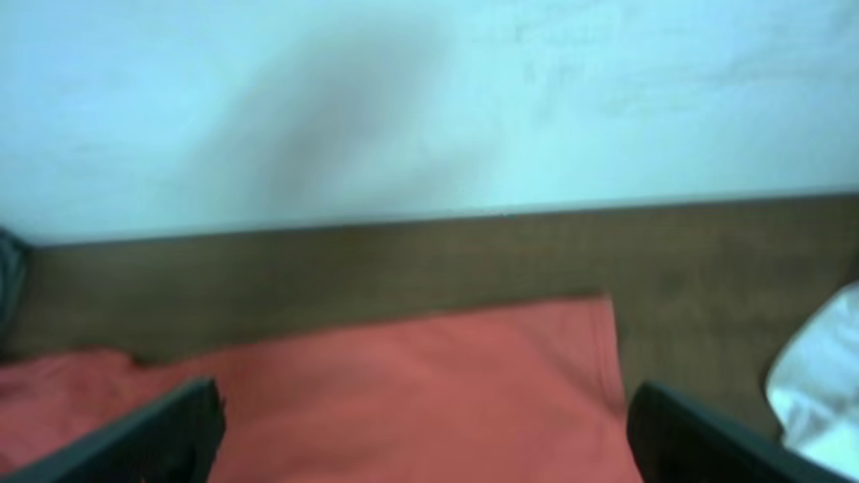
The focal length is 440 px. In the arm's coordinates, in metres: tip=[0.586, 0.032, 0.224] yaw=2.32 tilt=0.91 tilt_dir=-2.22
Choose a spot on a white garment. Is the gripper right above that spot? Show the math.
White garment: at (812, 384)
Going straight down, the gripper lands at: (498, 439)
Offset right in the picture ≈ 0.191 m
Offset up in the picture ≈ 0.029 m
Picture right, in the arm's axes = (cos(yaw), sin(yaw)) = (cos(2.32), sin(2.32)) = (-0.681, 0.732)
Picture up, in the arm's axes = (-sin(yaw), cos(yaw)) = (-0.732, -0.681)
Move = offset right * picture right + offset up * picture up = 0.191 * (-0.681, 0.732) + 0.029 * (-0.732, -0.681) = (-0.151, 0.120) m
New position = tip + move = (0.586, 0.032) + (-0.151, 0.120) = (0.435, 0.152) m
Distance to move = sqrt((-0.151)^2 + 0.120^2) = 0.193 m
Lined up (within 0.02 m)? 0.193 >= 0.02, so no
